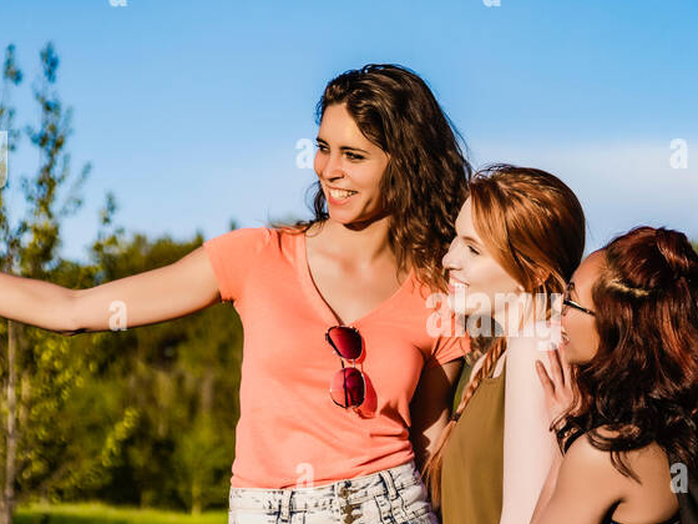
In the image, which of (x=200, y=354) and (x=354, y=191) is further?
(x=200, y=354)

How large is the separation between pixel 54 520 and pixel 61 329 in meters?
18.8

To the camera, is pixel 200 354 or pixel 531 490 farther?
pixel 200 354

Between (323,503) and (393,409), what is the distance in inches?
12.3

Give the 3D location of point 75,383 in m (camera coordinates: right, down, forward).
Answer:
(-3.22, 1.45, 16.00)

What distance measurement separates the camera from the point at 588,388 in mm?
2824

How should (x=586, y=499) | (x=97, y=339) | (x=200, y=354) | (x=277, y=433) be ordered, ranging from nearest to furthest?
(x=586, y=499)
(x=277, y=433)
(x=97, y=339)
(x=200, y=354)

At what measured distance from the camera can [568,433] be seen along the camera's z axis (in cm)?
281

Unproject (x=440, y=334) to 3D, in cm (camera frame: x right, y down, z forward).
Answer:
(25, 20, 360)

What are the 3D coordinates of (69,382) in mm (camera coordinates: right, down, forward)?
(-3307, 1444, 16079)

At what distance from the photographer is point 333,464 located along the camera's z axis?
11.3 feet

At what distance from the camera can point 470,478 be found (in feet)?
10.2

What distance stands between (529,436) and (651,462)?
0.95 feet

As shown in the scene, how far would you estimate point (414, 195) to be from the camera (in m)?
3.69

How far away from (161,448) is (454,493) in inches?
927

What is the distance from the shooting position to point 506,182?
3144 mm

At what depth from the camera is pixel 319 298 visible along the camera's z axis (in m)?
3.61

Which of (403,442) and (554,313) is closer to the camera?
(554,313)

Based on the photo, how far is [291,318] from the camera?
3.58 metres

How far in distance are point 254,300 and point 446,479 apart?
2.61 ft

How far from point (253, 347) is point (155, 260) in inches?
968

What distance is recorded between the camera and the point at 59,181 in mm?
16596

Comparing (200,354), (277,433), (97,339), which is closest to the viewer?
(277,433)
